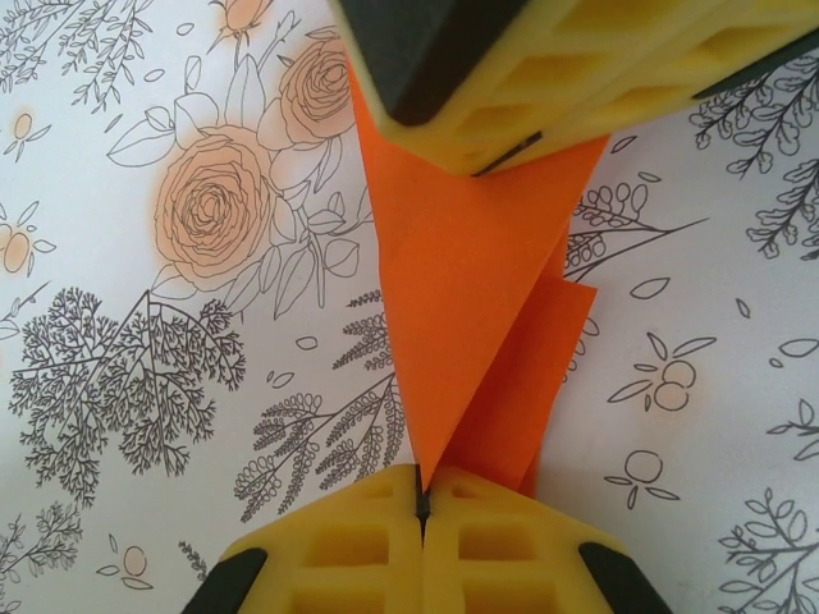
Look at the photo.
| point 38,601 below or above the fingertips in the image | below |
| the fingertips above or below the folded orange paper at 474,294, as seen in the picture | below |
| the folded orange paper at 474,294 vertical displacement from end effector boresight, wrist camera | up: 3.4 centimetres |
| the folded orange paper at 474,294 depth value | 9.1 centimetres |
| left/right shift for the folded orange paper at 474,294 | right: 0.9 centimetres |
